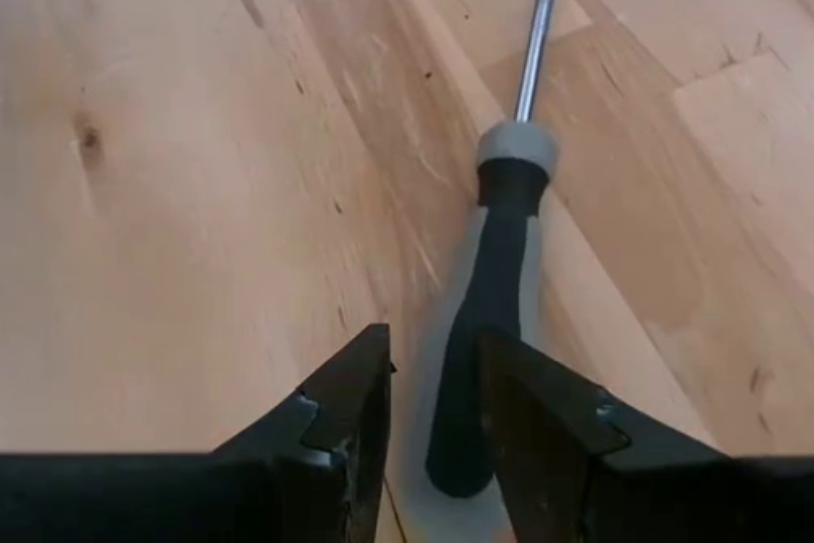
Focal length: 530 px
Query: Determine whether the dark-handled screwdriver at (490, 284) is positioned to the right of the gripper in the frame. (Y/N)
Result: Y
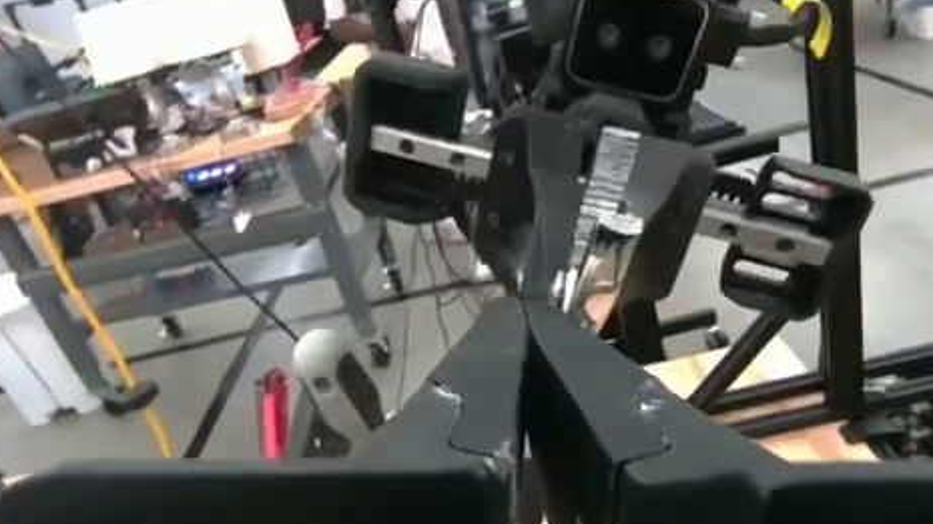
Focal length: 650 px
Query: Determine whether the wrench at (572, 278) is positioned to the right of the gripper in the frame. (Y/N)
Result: Y
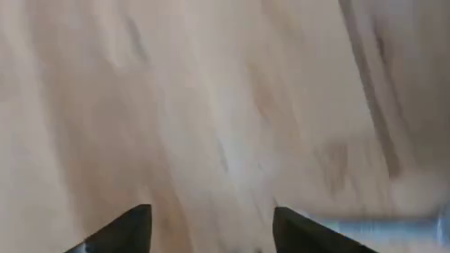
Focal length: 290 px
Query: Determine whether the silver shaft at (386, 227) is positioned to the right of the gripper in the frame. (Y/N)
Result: Y
